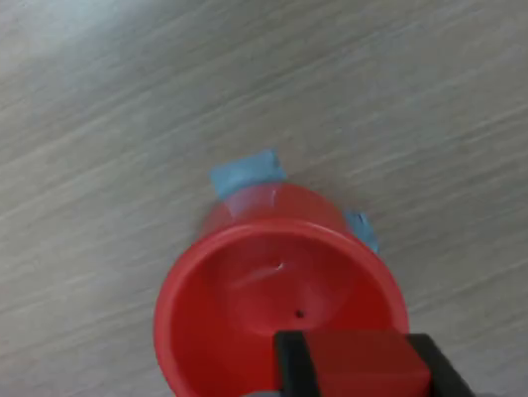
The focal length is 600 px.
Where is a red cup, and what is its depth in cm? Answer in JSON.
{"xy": [275, 263], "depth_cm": 29.2}
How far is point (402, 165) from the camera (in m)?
0.284
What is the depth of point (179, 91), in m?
0.281
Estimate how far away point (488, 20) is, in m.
0.266
